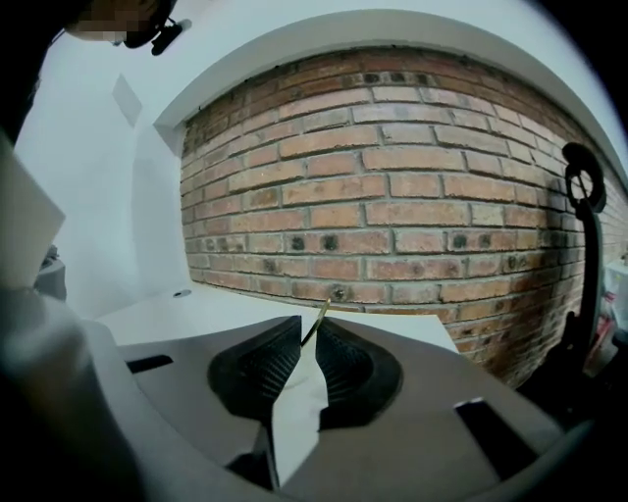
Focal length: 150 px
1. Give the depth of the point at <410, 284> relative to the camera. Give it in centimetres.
28.8 cm, roughly.
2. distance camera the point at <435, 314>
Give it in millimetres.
Approximately 276 mm.
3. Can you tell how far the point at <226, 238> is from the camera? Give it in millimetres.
It's about 419 mm away.
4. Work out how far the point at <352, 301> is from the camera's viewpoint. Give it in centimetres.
Close to 33.4 cm.
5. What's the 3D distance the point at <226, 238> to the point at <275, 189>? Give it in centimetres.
They're about 22.1 cm apart.
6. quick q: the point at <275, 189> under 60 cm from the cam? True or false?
true
